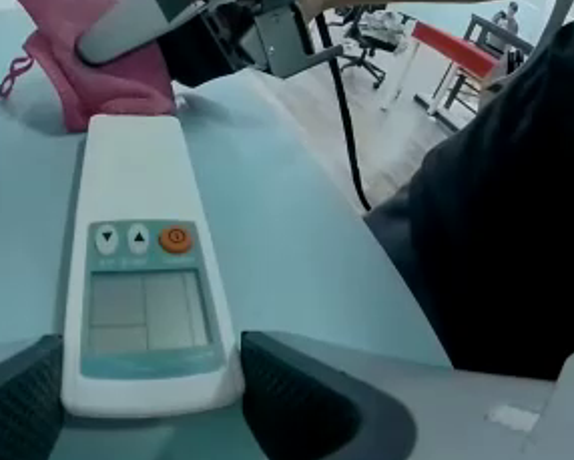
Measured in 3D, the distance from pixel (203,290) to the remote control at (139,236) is 1.4 inches.
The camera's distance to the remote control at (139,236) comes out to 4.6 inches.
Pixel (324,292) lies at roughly 5.8 inches from the camera.
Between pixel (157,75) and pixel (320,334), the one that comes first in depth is pixel (320,334).
